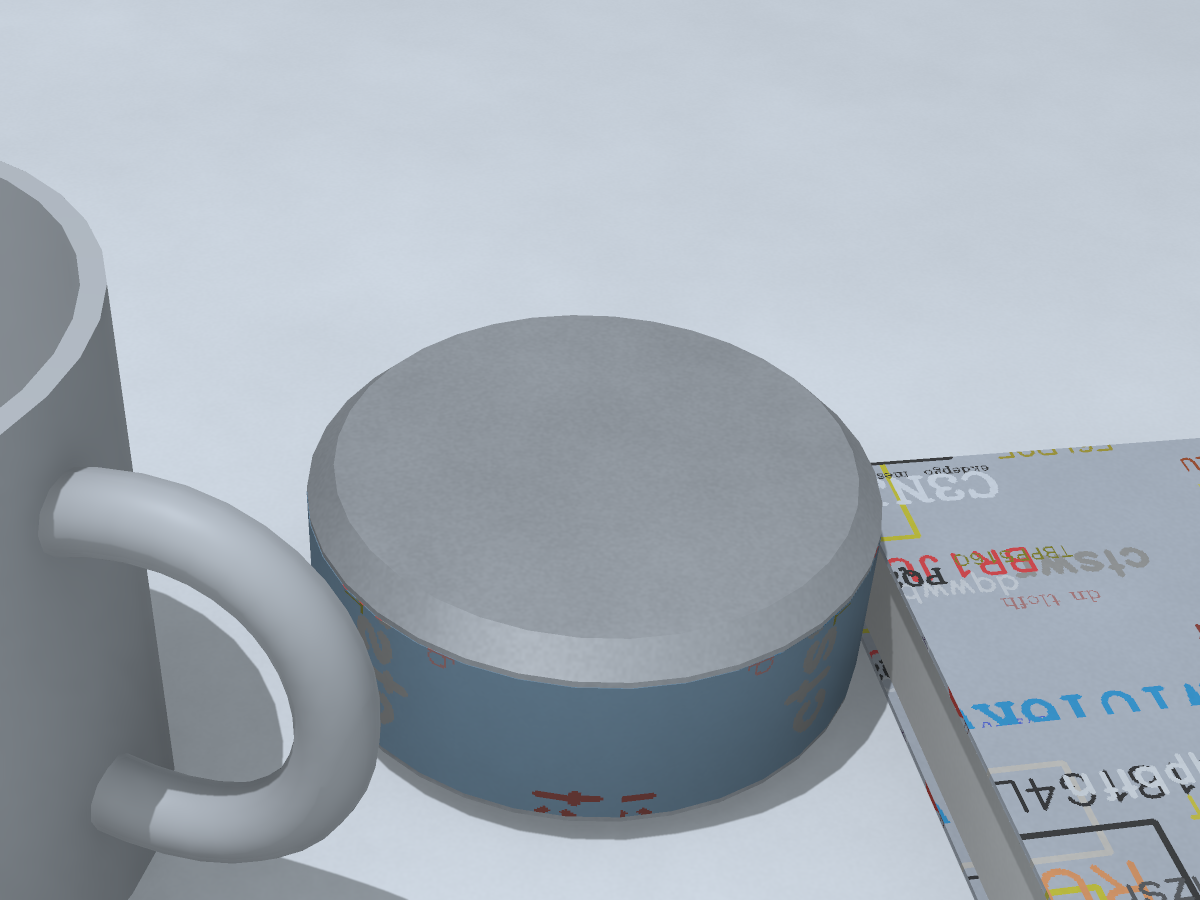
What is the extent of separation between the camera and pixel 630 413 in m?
0.27

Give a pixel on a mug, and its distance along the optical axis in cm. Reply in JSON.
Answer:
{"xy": [101, 611], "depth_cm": 20.5}

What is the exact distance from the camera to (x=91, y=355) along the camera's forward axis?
192 millimetres

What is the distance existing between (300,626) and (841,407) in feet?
0.55

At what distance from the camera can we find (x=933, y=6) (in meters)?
0.49

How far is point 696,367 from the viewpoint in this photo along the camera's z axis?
275 mm

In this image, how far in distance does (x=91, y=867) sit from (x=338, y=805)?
4.1 centimetres

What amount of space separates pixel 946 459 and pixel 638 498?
63 mm

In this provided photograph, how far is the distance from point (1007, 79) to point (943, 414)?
0.511 ft

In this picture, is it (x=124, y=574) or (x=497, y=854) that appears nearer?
(x=124, y=574)

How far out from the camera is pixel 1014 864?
0.23 metres

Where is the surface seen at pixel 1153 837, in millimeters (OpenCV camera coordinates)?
(71, 50, 222)

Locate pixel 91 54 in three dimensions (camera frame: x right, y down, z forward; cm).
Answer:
(-12.7, -9.9, 43.3)

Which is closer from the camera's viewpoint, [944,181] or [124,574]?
[124,574]

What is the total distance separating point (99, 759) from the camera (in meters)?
0.21

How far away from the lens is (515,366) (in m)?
0.27

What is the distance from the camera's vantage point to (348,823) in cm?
24.3

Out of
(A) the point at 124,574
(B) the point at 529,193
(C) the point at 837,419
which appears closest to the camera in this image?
(A) the point at 124,574
